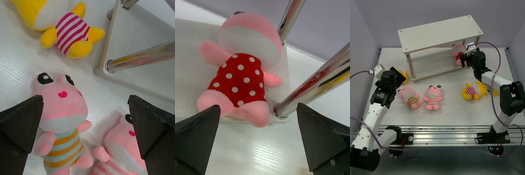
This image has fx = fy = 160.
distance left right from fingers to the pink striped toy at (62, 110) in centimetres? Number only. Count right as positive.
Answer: -4.2
